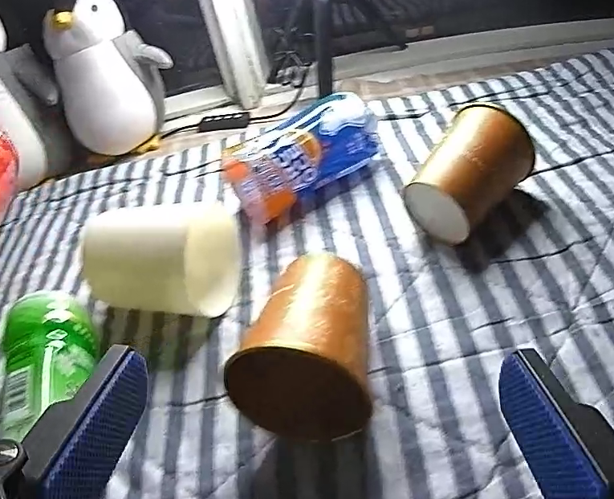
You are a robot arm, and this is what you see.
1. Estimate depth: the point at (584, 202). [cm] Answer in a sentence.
It's about 33.2cm away.
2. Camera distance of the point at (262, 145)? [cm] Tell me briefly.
Roughly 37.6cm.
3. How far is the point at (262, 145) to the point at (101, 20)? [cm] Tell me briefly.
roughly 29.4cm
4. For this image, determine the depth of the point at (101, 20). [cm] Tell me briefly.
Estimated at 49.0cm.
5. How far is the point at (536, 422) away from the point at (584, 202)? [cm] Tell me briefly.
Approximately 29.7cm.
